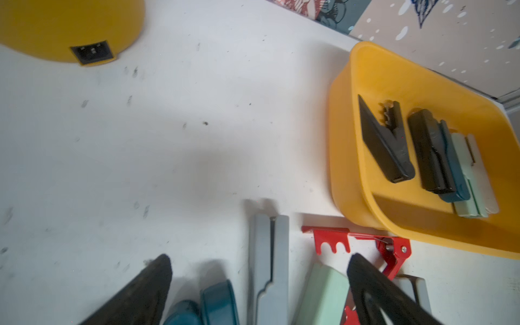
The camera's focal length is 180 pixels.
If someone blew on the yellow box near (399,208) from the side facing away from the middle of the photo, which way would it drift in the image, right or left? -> left
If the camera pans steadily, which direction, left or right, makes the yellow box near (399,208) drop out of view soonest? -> left
